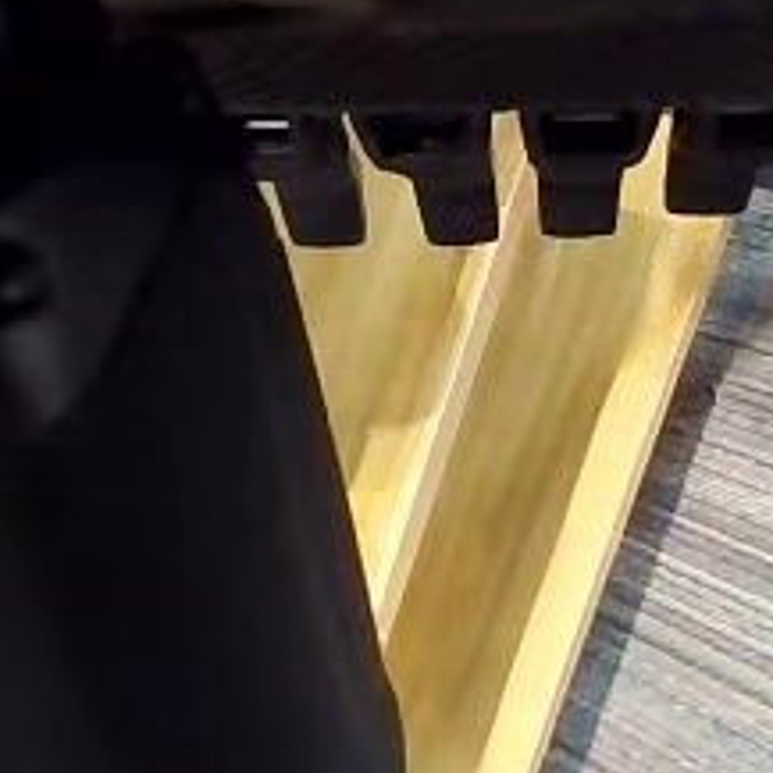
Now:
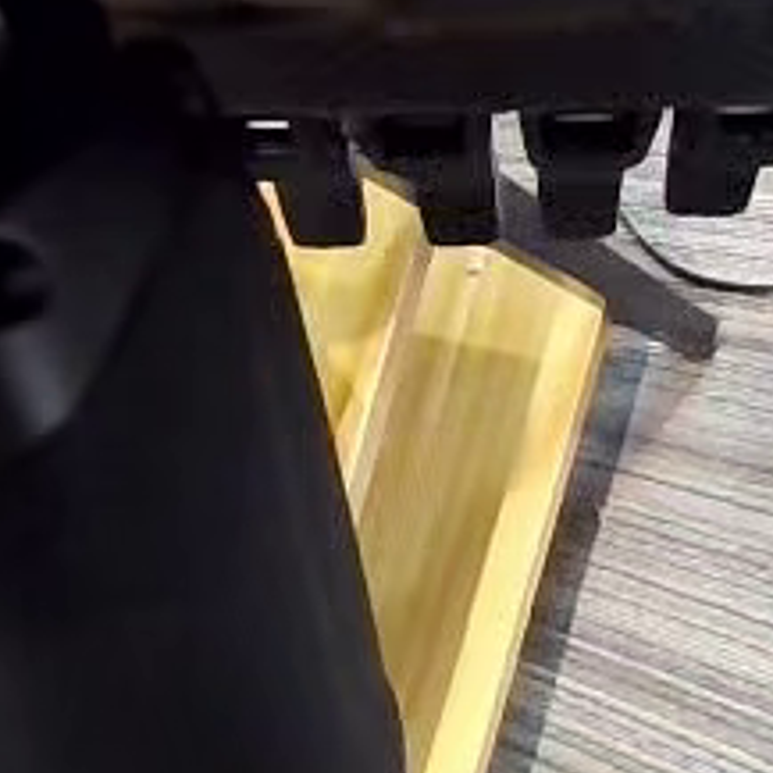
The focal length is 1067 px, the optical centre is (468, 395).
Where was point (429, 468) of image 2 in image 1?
[541, 332]
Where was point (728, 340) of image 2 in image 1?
out of view
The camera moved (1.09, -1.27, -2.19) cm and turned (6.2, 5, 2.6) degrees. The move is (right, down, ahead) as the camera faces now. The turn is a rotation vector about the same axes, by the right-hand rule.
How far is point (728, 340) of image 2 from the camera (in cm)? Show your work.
In image 1: out of view, so can't triangulate
Depth ≈ 64.7 cm
